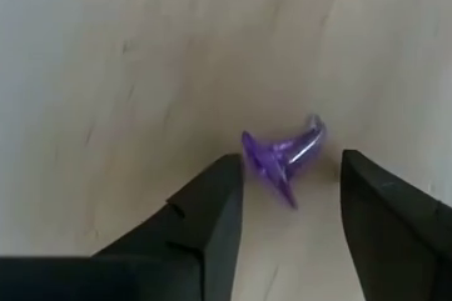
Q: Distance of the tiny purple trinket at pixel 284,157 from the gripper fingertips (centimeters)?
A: The separation between the fingertips and the tiny purple trinket at pixel 284,157 measures 0.7cm.
